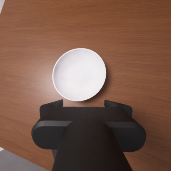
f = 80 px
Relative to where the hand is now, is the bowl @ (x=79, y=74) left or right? left
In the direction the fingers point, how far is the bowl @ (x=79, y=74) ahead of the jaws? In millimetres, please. approximately 93 millimetres
